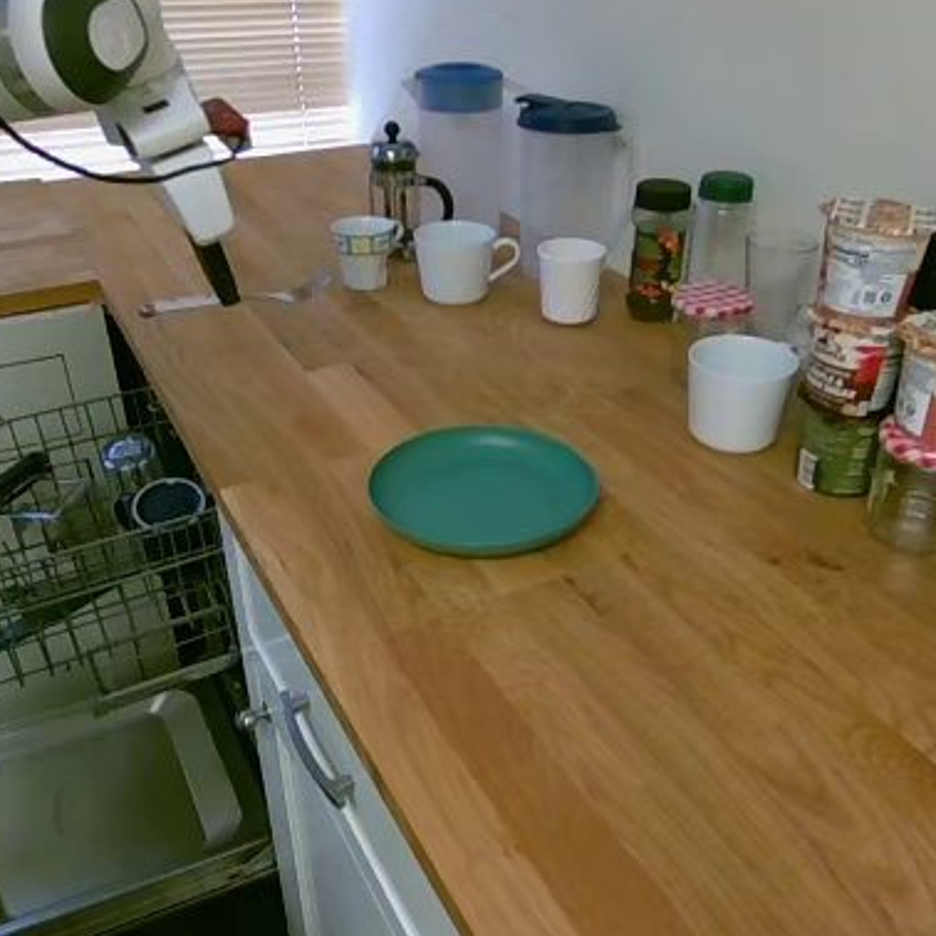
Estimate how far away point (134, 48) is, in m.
0.72
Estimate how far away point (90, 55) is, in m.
0.68
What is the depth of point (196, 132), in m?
0.78
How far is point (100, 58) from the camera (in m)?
0.69
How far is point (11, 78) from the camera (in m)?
0.68
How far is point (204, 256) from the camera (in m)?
0.90
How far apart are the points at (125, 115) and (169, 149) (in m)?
0.05
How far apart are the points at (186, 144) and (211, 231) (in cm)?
7.0
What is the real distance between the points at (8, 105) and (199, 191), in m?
0.15
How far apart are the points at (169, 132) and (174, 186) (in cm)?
4.2
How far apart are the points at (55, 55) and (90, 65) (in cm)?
2.4
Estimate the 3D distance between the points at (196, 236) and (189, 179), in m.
0.05
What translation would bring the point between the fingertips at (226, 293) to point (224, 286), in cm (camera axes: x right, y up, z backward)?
0.2, 0.3, 1.8
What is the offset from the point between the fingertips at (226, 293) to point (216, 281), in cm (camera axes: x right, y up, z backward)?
-0.3, 0.6, 2.6
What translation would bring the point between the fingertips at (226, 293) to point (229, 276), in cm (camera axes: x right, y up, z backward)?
0.8, 1.2, 2.3
